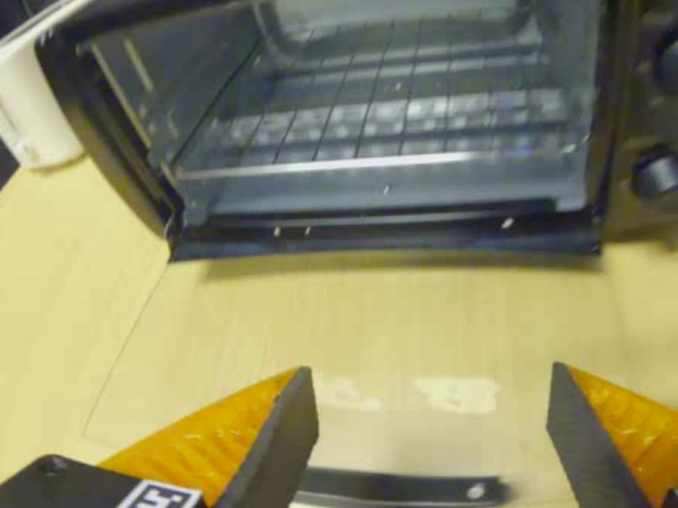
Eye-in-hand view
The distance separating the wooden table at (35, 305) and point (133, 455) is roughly 337 mm.
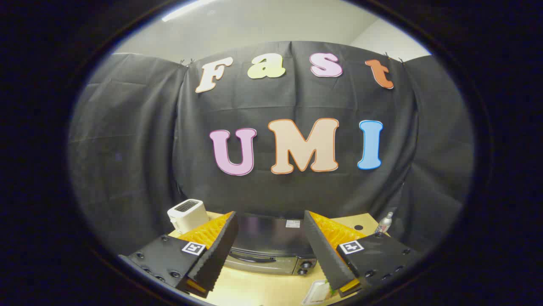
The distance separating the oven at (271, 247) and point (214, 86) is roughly 980 mm.
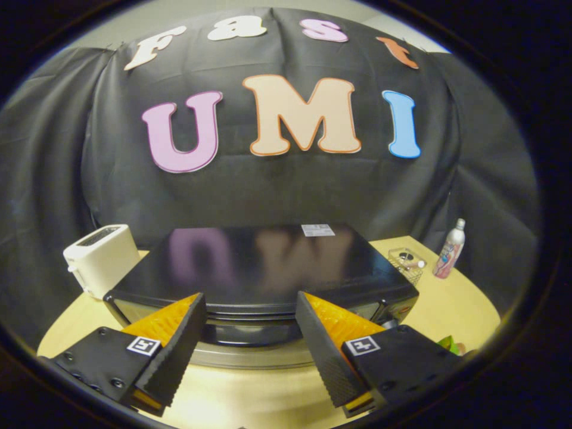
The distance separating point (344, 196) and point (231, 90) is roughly 530 mm.
